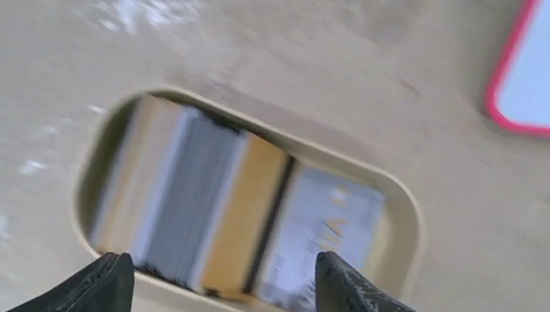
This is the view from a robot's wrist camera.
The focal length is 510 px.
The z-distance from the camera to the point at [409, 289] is 318 millimetres.
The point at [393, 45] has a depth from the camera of 335 millimetres.
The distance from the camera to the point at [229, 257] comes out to 271 millimetres.
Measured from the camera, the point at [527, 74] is 304 millimetres away.
